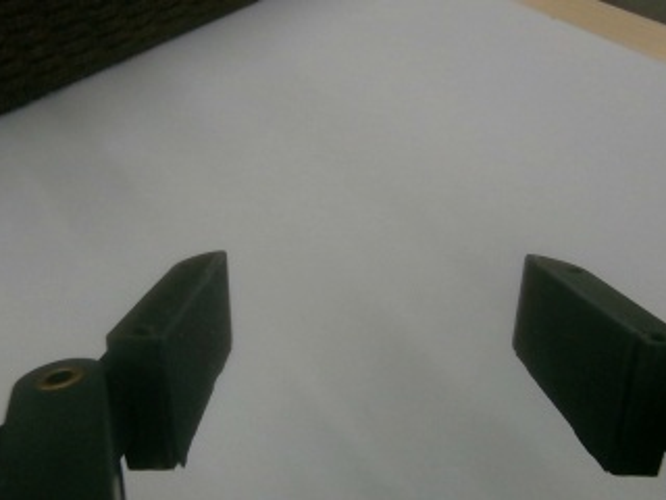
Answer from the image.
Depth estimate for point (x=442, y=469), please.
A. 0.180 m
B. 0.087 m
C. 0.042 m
A
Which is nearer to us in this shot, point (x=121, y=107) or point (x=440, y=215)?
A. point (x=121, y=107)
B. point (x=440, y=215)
B
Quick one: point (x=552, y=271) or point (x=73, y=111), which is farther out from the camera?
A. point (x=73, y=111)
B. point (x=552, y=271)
A
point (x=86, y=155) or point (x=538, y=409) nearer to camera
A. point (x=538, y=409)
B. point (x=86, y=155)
A
